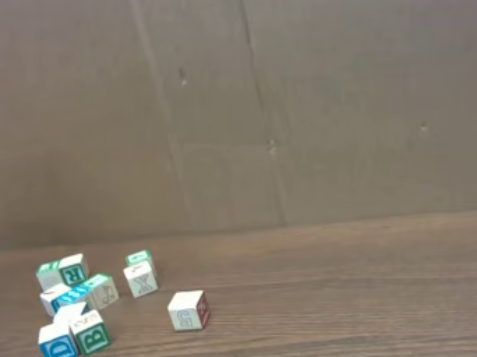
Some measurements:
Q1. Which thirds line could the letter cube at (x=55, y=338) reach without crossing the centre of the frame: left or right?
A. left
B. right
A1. A. left

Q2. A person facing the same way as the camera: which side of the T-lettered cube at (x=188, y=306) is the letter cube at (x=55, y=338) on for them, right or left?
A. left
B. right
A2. A. left

